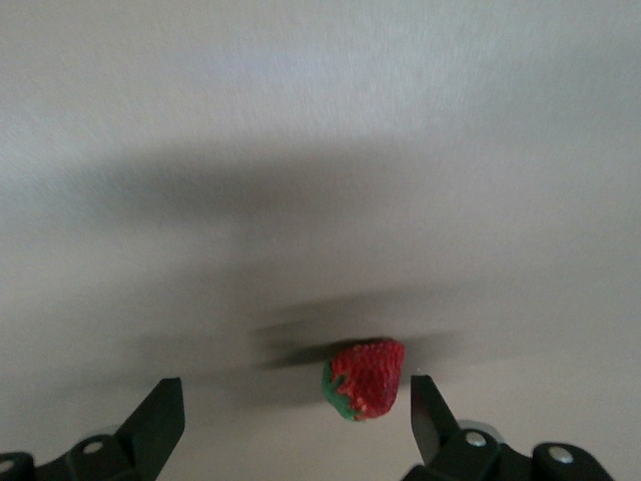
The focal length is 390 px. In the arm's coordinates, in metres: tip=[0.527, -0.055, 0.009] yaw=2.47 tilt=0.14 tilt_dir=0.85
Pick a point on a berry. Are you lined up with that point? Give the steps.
Berry: at (366, 380)
Going straight down, the gripper lands at: (299, 363)
Error right in the image ≈ 0.028 m
Error up in the image ≈ 0.005 m (as if seen from straight overhead; perspective puts the point's pixel below the landing spot)
Image right, in the arm's axes = (cos(yaw), sin(yaw)) = (cos(2.47), sin(2.47)) = (-0.783, 0.622)
Image up, in the arm's axes = (-sin(yaw), cos(yaw)) = (-0.622, -0.783)
Move = error right × image right + error up × image up = 0.028 × (-0.783, 0.622) + 0.005 × (-0.622, -0.783) = (-0.025, 0.014) m
Goal = tip + move = (0.527, -0.055) + (-0.025, 0.014) = (0.502, -0.041) m
Length of the move = √((-0.025)² + 0.014²) = 0.029 m
Lined up (within 0.02 m)? 0.029 ≥ 0.02, so no
